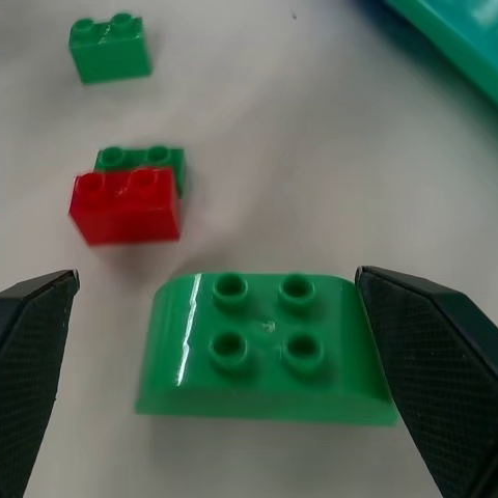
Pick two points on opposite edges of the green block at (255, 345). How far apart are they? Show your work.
Actual span ≈ 5.4 cm
Endpoints: (147, 340), (375, 351)
Span in the image = √((375 − 147)² + (351 − 340)²) = 228 px
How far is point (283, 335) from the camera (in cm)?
9.0
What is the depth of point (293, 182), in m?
0.15
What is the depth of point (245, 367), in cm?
8.6
